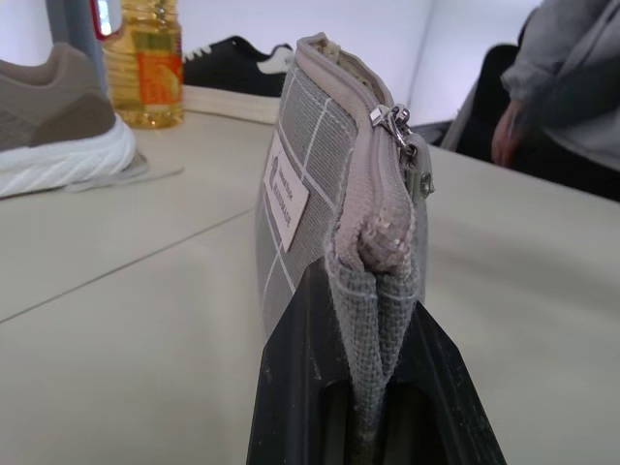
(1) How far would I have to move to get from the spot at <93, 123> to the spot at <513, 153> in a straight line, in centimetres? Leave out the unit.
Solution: 84.3
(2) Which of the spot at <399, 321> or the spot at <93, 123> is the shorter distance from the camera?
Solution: spot at <399, 321>
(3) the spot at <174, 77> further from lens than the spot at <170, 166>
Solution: Yes
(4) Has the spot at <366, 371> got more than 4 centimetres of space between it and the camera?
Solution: Yes
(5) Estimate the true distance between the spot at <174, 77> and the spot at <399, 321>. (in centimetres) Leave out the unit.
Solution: 51.5
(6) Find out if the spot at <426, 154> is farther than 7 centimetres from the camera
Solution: Yes
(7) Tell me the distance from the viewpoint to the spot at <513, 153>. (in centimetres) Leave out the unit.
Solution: 86.0
